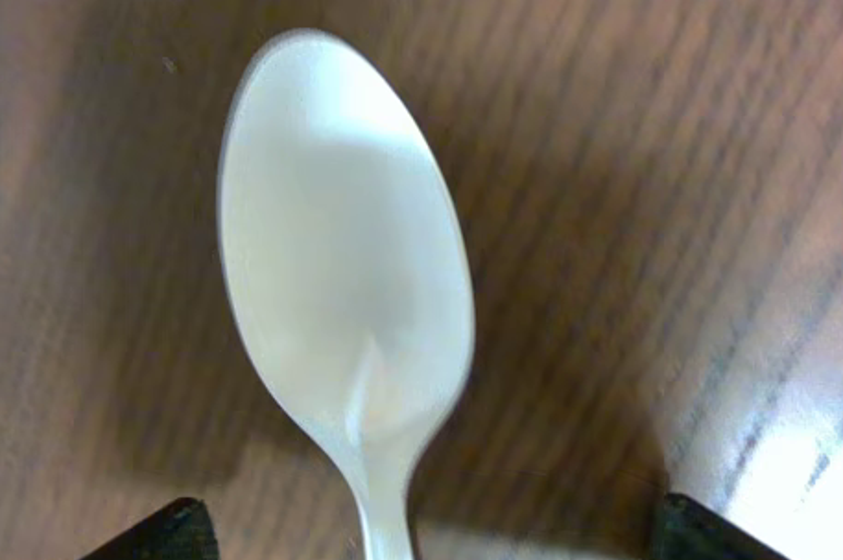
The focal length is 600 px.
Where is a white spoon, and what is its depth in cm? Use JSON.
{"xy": [340, 231], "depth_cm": 9.4}
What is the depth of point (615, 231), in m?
0.088
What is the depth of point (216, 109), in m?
0.098
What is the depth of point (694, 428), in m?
0.091
